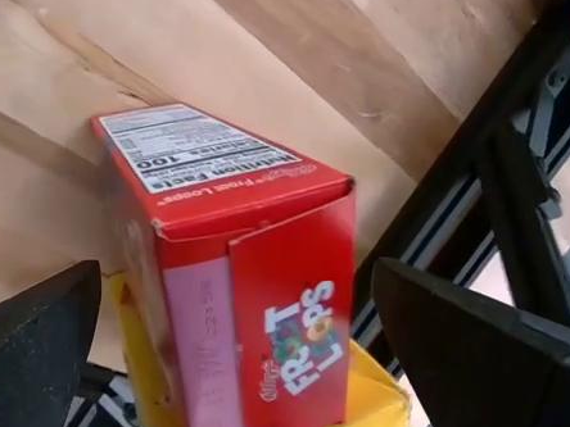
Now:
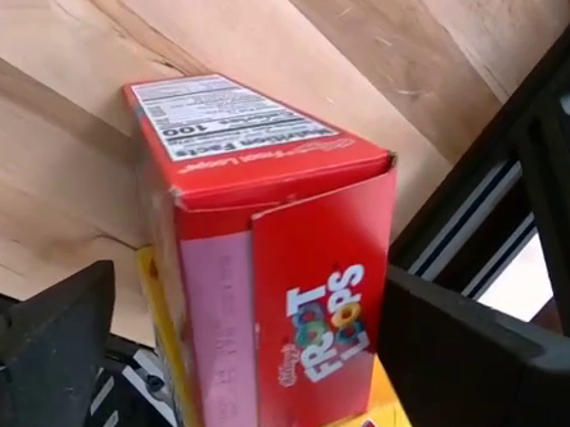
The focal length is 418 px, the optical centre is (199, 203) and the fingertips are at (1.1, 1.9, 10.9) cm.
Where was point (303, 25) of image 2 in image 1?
[262, 52]
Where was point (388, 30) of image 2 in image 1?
[346, 56]
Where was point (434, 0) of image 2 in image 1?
[388, 28]
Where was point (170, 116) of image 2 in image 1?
[141, 148]
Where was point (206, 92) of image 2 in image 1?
[173, 123]
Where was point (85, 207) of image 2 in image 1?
[57, 237]
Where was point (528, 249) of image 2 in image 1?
[494, 264]
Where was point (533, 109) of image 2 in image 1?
[488, 128]
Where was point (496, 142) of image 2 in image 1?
[457, 159]
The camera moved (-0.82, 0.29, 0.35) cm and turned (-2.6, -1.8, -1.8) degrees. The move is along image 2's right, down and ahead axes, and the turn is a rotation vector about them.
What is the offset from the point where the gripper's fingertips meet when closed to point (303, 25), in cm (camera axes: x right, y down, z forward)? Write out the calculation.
Match in image 1: (262, 52)
Lens distortion: small
With the camera's turn undone = (262, 52) rotated by (2.6, 1.8, 1.8) degrees = (282, 32)
Parallax in x = 282 − 303 = -21 px
Pixels from centre = 282 − 199 = 83 px
Depth = (focal length × move right − pixels from centre × move ahead) ÷ parallax = (418 × (-0.82) − 83 × 0.35) ÷ (-21) = (-342.76 − 29.05) ÷ (-21) = -371.81 ÷ (-21) = 17.7 cm
Right of the camera = (x − centre x) × depth ÷ focal length = (303 − 199) × 17.7 ÷ 418 = 4.4 cm
Down from the camera = (y − centre y) × depth ÷ focal length = (25 − 203) × 17.7 ÷ 418 = -7.5 cm
From the fingertips = (right, down, depth) − fingertips = (4.4, -7.5, 17.7) − (1.1, 1.9, 10.9) = (3.3, -9.4, 6.8) cm
If I closed now, would that point be between the fingertips? no
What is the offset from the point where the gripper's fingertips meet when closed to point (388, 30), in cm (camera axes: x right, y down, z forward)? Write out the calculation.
Match in image 1: (346, 56)
Lens distortion: small, but the parallax is too slight for a reliable depth
Depth by eye ≈ 19.5 cm
Right of the camera ≈ 8.9 cm
Down from the camera ≈ -8.2 cm
From the fingertips = (right, down, depth) − fingertips = (8.9, -8.2, 19.5) − (1.1, 1.9, 10.9) = (7.8, -10.1, 8.6) cm
If I closed now, would that point be between the fingertips? no
